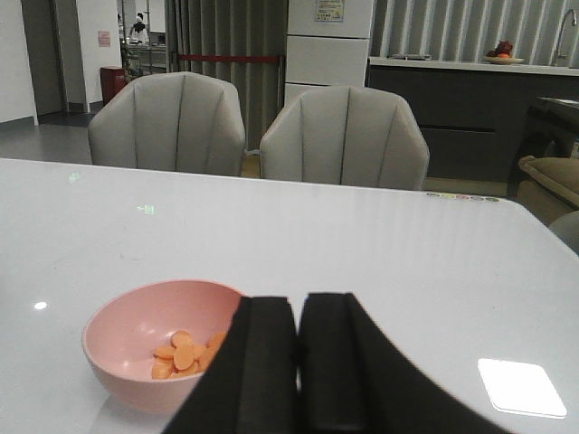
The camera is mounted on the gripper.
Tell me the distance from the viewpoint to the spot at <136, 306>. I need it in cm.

40.7 centimeters

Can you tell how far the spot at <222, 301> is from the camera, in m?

0.417 meters

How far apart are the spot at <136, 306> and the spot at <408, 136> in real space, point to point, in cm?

99.4 centimeters

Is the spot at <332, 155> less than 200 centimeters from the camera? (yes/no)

Yes

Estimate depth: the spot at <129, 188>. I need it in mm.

845 millimeters

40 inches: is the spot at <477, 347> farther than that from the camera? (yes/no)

No

